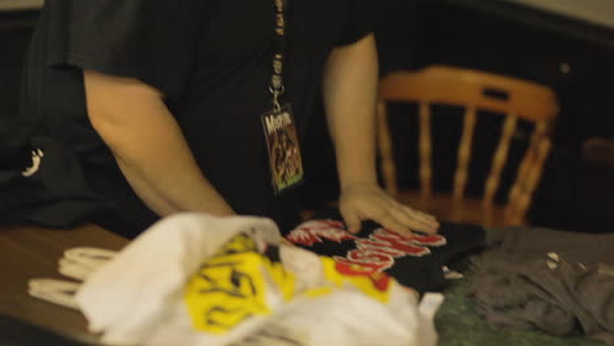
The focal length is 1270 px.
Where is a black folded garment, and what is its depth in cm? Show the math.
Position in the image: (391, 248)
Edge pixels: (286, 235), (480, 248)
Span in the image = sqrt((480 - 286)**2 + (248 - 235)**2) = 194 px
True span ~ 31.3 cm
Distance from the camera = focal length * true span / span in the image = 1270 * 31.3 / 194 = 204.9 cm
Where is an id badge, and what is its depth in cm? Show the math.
Position in the image: (282, 148)
Edge pixels: (278, 110), (287, 189)
Span in the image = sqrt((287 - 278)**2 + (189 - 110)**2) = 80 px
True span ~ 13.4 cm
Distance from the camera = focal length * true span / span in the image = 1270 * 13.4 / 80 = 212.7 cm
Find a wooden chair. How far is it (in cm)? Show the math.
Position in the image: (472, 101)
Edge pixels: (379, 89), (539, 177)
Span in the image = sqrt((539 - 379)**2 + (177 - 89)**2) = 183 px
True span ~ 46.4 cm
Distance from the camera = focal length * true span / span in the image = 1270 * 46.4 / 183 = 322.0 cm
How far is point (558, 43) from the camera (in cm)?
355.8
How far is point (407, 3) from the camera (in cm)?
383.2
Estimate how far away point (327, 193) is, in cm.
374.6
